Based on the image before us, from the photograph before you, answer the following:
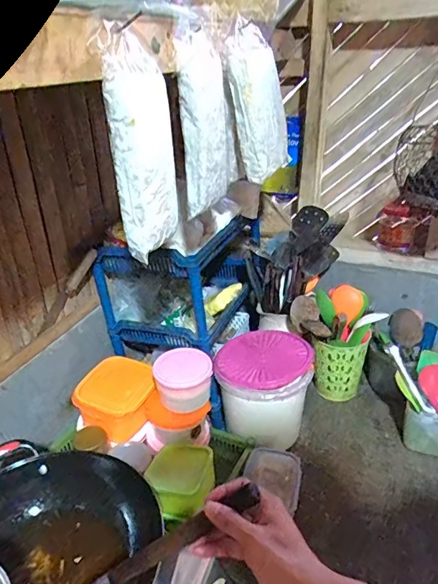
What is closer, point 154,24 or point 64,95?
point 154,24

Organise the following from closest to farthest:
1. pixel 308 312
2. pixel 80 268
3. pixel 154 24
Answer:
1. pixel 154 24
2. pixel 80 268
3. pixel 308 312

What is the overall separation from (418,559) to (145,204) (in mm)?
761

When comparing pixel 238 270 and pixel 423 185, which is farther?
pixel 238 270

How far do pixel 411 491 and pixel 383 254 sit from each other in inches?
21.83

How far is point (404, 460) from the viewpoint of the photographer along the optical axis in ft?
3.05

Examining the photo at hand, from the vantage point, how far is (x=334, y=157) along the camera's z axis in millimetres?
1164

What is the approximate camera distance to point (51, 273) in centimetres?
84.7

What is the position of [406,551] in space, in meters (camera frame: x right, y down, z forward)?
(0.332, 0.461, 0.769)

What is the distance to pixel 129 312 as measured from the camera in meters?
1.03

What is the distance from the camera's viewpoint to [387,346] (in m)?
0.98

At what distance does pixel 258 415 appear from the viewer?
94.5 cm

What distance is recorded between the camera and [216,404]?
984mm

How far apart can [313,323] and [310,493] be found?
36.3 cm

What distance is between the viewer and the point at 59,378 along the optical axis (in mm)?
906

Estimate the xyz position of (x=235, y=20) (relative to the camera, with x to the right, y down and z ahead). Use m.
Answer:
(0.026, -0.430, 0.686)

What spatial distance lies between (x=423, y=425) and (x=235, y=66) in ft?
2.61

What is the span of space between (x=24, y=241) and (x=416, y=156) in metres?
0.76

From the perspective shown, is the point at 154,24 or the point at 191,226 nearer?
the point at 154,24

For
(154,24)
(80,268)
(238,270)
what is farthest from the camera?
(238,270)

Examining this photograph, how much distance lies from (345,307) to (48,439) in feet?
2.39

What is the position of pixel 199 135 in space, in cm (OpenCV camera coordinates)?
(-2.7, -21.9, 60.5)

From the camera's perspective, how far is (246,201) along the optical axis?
3.412 ft
